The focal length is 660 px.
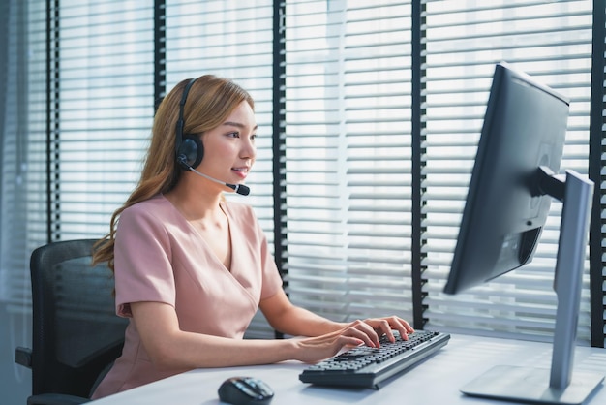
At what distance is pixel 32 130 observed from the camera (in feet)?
9.80

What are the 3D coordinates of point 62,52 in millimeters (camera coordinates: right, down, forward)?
(-1074, -668, 2951)

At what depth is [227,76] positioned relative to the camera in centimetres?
256

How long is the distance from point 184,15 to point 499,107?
1855 mm

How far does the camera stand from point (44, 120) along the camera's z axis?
117 inches

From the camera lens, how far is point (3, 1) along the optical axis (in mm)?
3000

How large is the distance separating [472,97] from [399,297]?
70cm

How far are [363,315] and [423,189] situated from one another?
0.48 meters

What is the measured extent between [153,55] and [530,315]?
69.6 inches

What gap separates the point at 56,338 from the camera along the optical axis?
175 cm

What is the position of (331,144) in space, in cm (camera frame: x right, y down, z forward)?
(10, -20, 234)

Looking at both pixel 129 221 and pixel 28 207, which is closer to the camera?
pixel 129 221

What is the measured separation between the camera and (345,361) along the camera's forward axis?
138 centimetres

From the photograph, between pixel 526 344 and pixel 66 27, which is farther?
pixel 66 27

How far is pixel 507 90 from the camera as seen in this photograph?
3.57 ft

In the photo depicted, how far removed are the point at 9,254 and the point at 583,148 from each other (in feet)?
7.94

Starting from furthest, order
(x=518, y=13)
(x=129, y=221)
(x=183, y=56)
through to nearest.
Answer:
(x=183, y=56)
(x=518, y=13)
(x=129, y=221)

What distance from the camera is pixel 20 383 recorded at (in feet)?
9.77

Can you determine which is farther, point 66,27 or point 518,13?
point 66,27

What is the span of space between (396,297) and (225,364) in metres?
0.86

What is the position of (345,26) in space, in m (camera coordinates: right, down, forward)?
(0.15, -0.62, 2.33)

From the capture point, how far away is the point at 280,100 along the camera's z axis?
2.42 meters

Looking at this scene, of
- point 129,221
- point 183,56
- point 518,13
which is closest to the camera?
point 129,221
